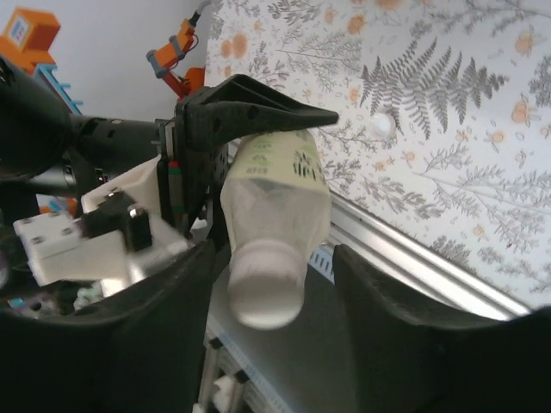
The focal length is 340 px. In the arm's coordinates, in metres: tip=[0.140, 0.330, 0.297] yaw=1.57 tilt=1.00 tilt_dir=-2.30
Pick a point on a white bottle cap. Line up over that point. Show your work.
White bottle cap: at (263, 292)
Where the gripper would land: (273, 248)
Gap right in the image ≈ 0.018 m (measured in the arm's xy plane; from this camera angle, the point appears left of the landing spot)
Gap up in the image ≈ -0.006 m
Image right, in the arm's axes = (cos(yaw), sin(yaw)) = (cos(1.57), sin(1.57)) = (0.001, 1.000)
Image up, in the arm's axes = (-sin(yaw), cos(yaw)) = (-1.000, 0.001)
Move = gap right * image right + gap up * image up = 0.018 * (0.001, 1.000) + (-0.006) * (-1.000, 0.001) = (0.006, 0.018) m
Goal = tip + move = (0.140, 0.330) + (0.006, 0.018) = (0.146, 0.348) m
Length of the move = sqrt(0.006^2 + 0.018^2) = 0.019 m
Lined up before moving (within 0.02 m)? 0.019 < 0.02, so yes
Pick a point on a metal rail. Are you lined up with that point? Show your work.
Metal rail: at (413, 249)
Where the gripper would land: (273, 248)
Gap right in the image ≈ -0.073 m (measured in the arm's xy plane; from this camera angle, the point appears right of the landing spot)
Gap up in the image ≈ -0.103 m
Image right, in the arm's axes = (cos(yaw), sin(yaw)) = (cos(1.57), sin(1.57)) = (0.001, 1.000)
Image up, in the arm's axes = (-sin(yaw), cos(yaw)) = (-1.000, 0.001)
Move = gap right * image right + gap up * image up = -0.073 * (0.001, 1.000) + (-0.103) * (-1.000, 0.001) = (0.103, -0.073) m
Goal = tip + move = (0.140, 0.330) + (0.103, -0.073) = (0.243, 0.257) m
Length of the move = sqrt(0.103^2 + (-0.073)^2) = 0.126 m
Lined up (within 0.02 m)? 0.126 >= 0.02, so no
